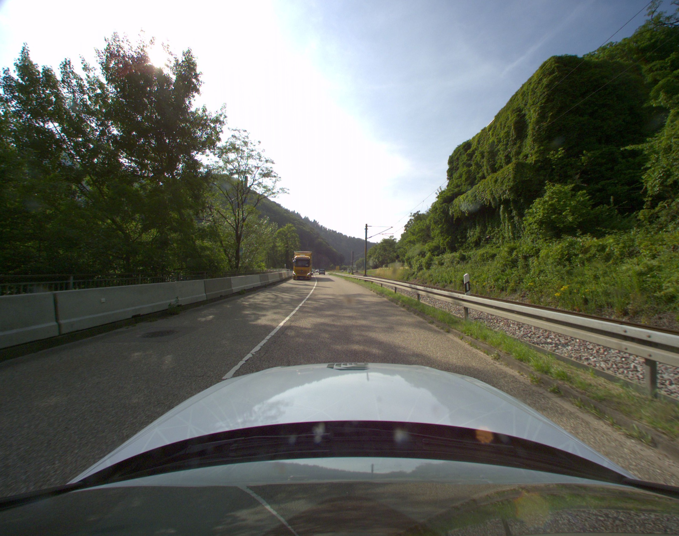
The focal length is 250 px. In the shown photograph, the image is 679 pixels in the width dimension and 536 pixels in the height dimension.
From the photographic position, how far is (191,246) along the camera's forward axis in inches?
523

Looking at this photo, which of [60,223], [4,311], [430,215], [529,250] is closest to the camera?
[4,311]

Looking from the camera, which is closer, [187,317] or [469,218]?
[187,317]

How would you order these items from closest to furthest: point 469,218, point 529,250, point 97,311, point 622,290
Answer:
point 97,311
point 622,290
point 529,250
point 469,218

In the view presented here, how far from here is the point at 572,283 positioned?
33.8 ft

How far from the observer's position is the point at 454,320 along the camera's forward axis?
6690 millimetres

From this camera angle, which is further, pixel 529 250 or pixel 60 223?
pixel 529 250

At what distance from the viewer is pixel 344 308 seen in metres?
10.0

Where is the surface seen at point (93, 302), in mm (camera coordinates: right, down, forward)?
(-6113, 879, 6201)

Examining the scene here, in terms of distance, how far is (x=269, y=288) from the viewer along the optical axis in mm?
20668

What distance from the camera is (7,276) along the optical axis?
6293 mm

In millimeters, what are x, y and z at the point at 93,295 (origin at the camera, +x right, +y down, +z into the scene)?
(-6150, 700, 6236)

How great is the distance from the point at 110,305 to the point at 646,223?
62.1 ft

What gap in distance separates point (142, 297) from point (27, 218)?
3.22m

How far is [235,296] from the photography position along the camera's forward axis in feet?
47.4

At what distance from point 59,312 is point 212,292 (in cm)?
673

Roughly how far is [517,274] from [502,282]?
964mm

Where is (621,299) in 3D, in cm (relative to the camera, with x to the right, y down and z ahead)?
(869, 102, 797)

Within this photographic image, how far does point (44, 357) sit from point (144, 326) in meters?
2.49

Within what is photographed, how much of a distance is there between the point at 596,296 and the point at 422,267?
2324cm

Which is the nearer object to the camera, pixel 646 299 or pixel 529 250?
pixel 646 299

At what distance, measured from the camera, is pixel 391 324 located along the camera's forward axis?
702 cm

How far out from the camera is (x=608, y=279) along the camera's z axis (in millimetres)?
8855
